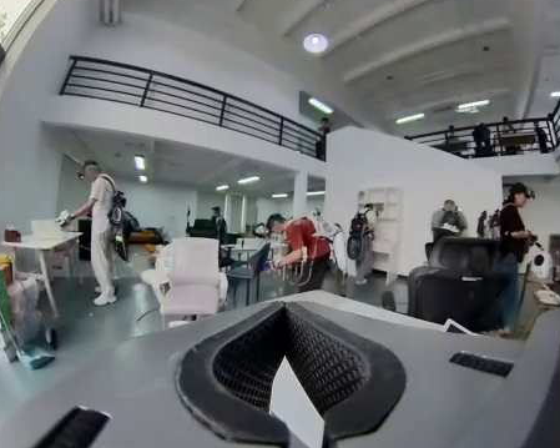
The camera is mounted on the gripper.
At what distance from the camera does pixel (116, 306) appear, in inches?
66.9

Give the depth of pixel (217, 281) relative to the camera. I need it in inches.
65.7

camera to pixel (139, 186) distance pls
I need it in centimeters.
558.3

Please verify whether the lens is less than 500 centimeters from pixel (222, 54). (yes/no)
Yes.

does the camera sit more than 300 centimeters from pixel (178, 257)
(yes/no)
No.

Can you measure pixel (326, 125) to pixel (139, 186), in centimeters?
650.3

